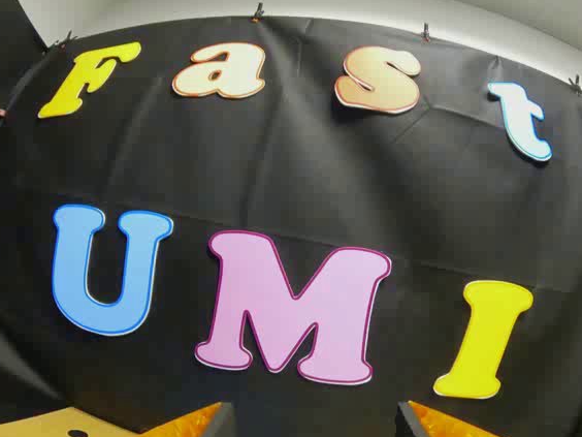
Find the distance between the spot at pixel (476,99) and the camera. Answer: 720 mm
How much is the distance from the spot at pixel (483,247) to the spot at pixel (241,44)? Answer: 868 mm
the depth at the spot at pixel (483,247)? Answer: 613 mm
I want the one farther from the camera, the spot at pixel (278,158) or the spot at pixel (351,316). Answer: The spot at pixel (278,158)
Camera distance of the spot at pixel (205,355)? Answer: 605 mm
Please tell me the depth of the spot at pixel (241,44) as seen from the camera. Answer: 827 mm
